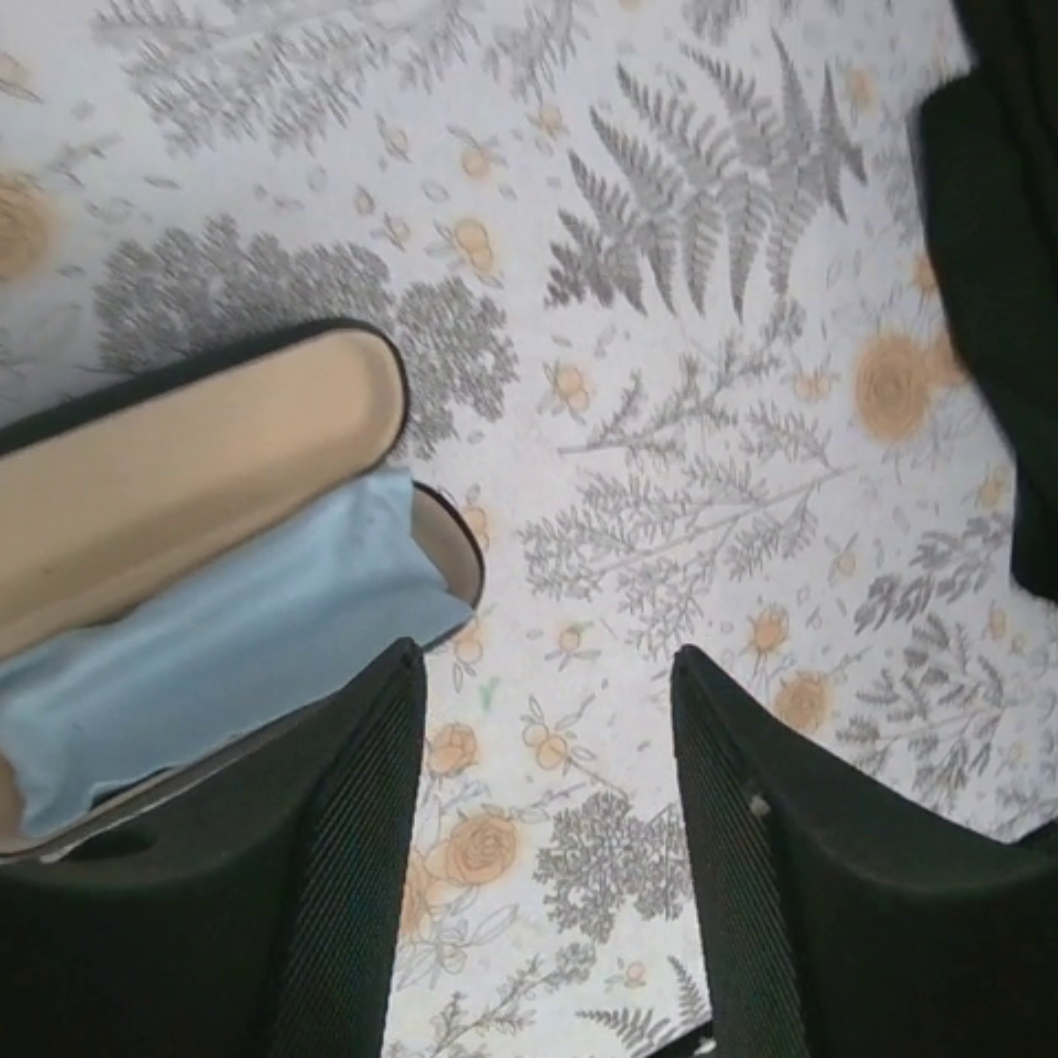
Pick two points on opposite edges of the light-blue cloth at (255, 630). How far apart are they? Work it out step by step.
True size ≈ 12.4 cm
Edges: (7, 758), (418, 548)
Size in pixels = sqrt((418 - 7)^2 + (758 - 548)^2) = 462 px
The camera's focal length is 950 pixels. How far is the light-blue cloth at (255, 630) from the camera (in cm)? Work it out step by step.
Distance from the camera = focal length * true size / size in pixels = 950 * 12.4 / 462 = 25.5 cm
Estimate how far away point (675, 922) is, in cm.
38.1
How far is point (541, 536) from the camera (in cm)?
34.0
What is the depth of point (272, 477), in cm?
29.3
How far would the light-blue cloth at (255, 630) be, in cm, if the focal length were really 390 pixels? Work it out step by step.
Distance from the camera = focal length * true size / size in pixels = 390 * 12.4 / 462 = 10.5 cm
